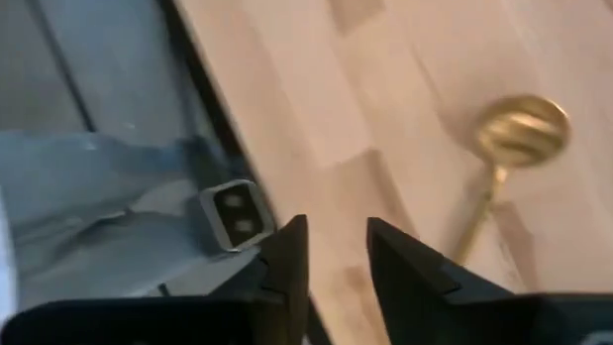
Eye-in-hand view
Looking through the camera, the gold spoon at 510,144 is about 16 cm away.
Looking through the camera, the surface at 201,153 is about 23 cm away.
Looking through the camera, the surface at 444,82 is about 17 cm away.
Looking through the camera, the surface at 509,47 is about 16 cm away.
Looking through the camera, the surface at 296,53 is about 21 cm away.
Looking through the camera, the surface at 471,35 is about 16 cm away.
